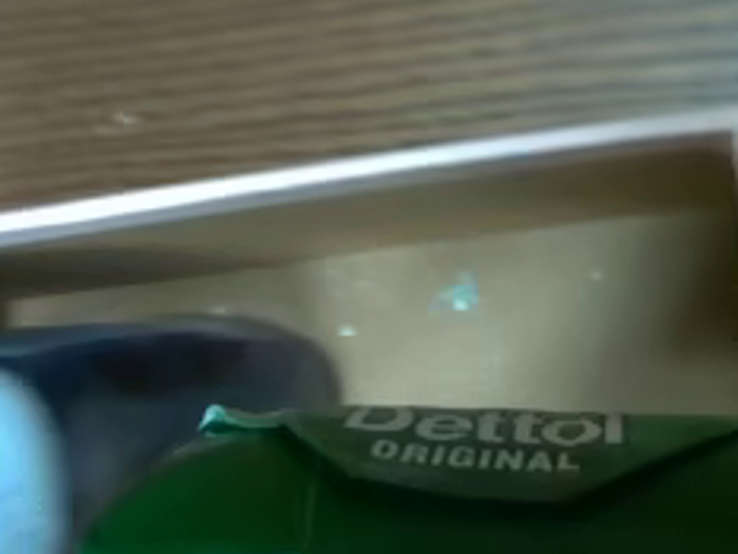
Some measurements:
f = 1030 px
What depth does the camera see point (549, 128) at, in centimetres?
It's about 21.8 centimetres away.
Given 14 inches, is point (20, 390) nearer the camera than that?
Yes
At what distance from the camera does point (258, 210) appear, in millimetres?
Maybe 147 millimetres.
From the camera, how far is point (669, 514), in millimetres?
Depth: 64 millimetres.
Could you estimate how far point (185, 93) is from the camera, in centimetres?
That's 25.1 centimetres.
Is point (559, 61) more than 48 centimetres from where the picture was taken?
No
